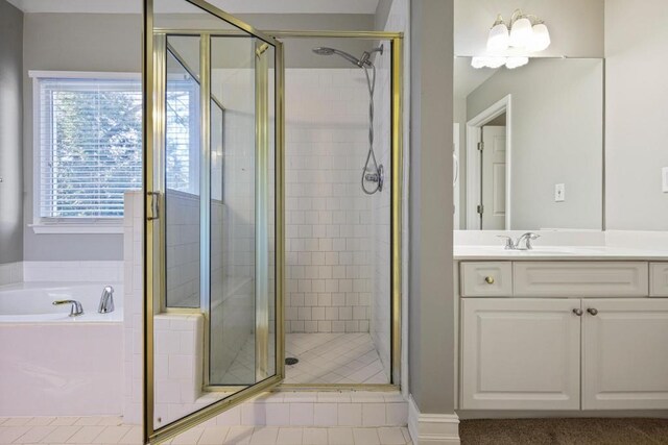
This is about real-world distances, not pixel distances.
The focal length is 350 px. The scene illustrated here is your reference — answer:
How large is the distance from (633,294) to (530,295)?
0.49 metres

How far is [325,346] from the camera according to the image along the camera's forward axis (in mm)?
2482

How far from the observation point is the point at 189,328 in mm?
1590

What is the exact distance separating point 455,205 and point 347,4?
1.77 meters

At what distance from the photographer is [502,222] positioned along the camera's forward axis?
2211 millimetres

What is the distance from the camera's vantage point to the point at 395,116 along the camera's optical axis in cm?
180

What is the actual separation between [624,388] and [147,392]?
6.94 ft

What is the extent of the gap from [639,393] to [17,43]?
447 centimetres

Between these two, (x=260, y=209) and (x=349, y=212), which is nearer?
(x=260, y=209)

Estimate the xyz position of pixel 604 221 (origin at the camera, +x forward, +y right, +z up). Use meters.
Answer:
(2.20, 1.69, 0.01)

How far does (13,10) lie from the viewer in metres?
2.59

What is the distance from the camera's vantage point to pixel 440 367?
5.05 feet

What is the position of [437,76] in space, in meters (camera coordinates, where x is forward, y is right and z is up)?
(1.53, 0.45, 0.64)

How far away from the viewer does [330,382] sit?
185 cm

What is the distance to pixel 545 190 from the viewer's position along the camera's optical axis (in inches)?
87.0

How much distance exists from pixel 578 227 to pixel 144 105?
2.47 metres

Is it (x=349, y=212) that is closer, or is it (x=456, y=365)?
(x=456, y=365)

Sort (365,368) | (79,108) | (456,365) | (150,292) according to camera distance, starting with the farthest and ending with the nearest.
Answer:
(79,108)
(365,368)
(456,365)
(150,292)

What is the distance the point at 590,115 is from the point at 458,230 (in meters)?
1.10

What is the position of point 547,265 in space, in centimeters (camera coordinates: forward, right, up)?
(167, 101, -20)

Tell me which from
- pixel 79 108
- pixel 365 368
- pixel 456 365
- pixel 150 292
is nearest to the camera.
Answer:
pixel 150 292

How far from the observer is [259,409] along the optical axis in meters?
1.70

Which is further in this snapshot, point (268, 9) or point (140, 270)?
point (268, 9)
